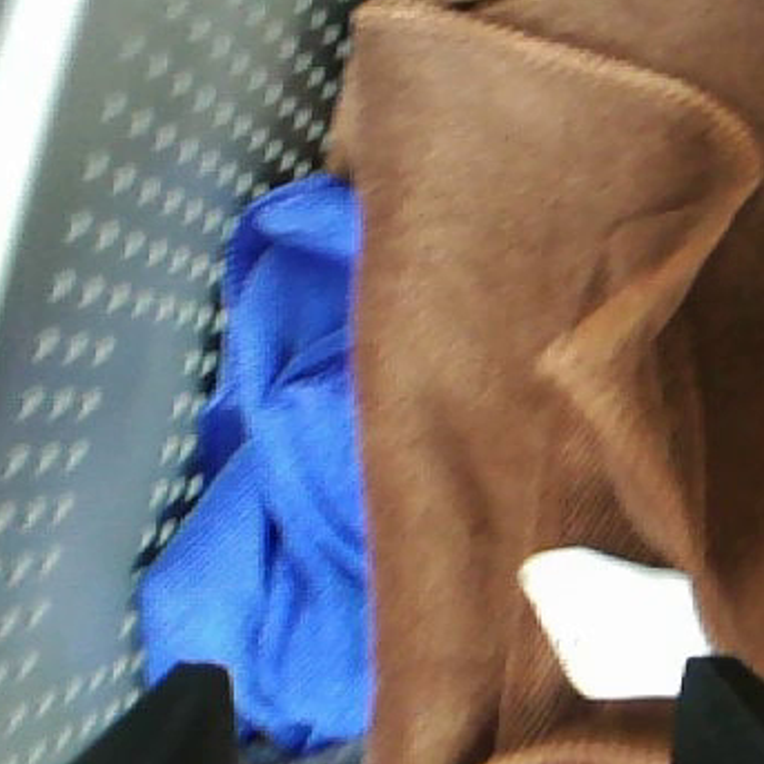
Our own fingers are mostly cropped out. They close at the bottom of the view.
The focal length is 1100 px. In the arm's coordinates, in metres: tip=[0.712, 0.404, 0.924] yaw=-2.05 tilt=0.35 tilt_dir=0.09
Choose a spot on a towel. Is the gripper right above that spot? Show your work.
Towel: at (633, 344)
Going straight down, the gripper lands at: (520, 603)
Offset right in the image ≈ 0.019 m
Offset up in the image ≈ 0.045 m
Image right, in the arm's axes = (cos(yaw), sin(yaw)) = (cos(-2.05), sin(-2.05)) = (-0.461, -0.887)
Image up, in the arm's axes = (-sin(yaw), cos(yaw)) = (0.887, -0.461)
Move = offset right × image right + offset up × image up = 0.019 × (-0.461, -0.887) + 0.045 × (0.887, -0.461) = (0.031, -0.038) m
Target = tip + move = (0.712, 0.404) + (0.031, -0.038) = (0.743, 0.366) m
Distance to move = √(0.031² + (-0.038)²) = 0.049 m
Lined up (within 0.02 m)? 0.049 ≥ 0.02, so no
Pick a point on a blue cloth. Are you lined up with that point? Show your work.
Blue cloth: at (275, 520)
Going straight down, the gripper lands at: (520, 603)
Offset right in the image ≈ -0.062 m
Offset up in the image ≈ 0.006 m
Image right, in the arm's axes = (cos(yaw), sin(yaw)) = (cos(-2.05), sin(-2.05)) = (-0.461, -0.887)
Image up, in the arm's axes = (-sin(yaw), cos(yaw)) = (0.887, -0.461)
Move = offset right × image right + offset up × image up = -0.062 × (-0.461, -0.887) + 0.006 × (0.887, -0.461) = (0.034, 0.052) m
Target = tip + move = (0.712, 0.404) + (0.034, 0.052) = (0.746, 0.456) m
Distance to move = √(0.034² + 0.052²) = 0.062 m
Lined up (within 0.02 m)? 0.062 ≥ 0.02, so no
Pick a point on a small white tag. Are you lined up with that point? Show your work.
Small white tag: at (613, 620)
Going straight down, the gripper lands at: (520, 603)
Offset right in the image ≈ 0.016 m
Offset up in the image ≈ -0.001 m
Image right, in the arm's axes = (cos(yaw), sin(yaw)) = (cos(-2.05), sin(-2.05)) = (-0.461, -0.887)
Image up, in the arm's axes = (-sin(yaw), cos(yaw)) = (0.887, -0.461)
Move = offset right × image right + offset up × image up = 0.016 × (-0.461, -0.887) + (-0.001) × (0.887, -0.461) = (-0.008, -0.014) m
Target = tip + move = (0.712, 0.404) + (-0.008, -0.014) = (0.704, 0.390) m
Distance to move = √((-0.008)² + (-0.014)²) = 0.016 m
Lined up (within 0.02 m)? 0.016 < 0.02, so yes
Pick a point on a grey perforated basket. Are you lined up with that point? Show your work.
Grey perforated basket: at (119, 344)
Going straight down, the gripper lands at: (520, 603)
Offset right in the image ≈ -0.080 m
Offset up in the image ≈ 0.044 m
Image right, in the arm's axes = (cos(yaw), sin(yaw)) = (cos(-2.05), sin(-2.05)) = (-0.461, -0.887)
Image up, in the arm's axes = (-sin(yaw), cos(yaw)) = (0.887, -0.461)
Move = offset right × image right + offset up × image up = -0.080 × (-0.461, -0.887) + 0.044 × (0.887, -0.461) = (0.076, 0.051) m
Target = tip + move = (0.712, 0.404) + (0.076, 0.051) = (0.788, 0.455) m
Distance to move = √(0.076² + 0.051²) = 0.092 m
Lined up (within 0.02 m)? 0.092 ≥ 0.02, so no
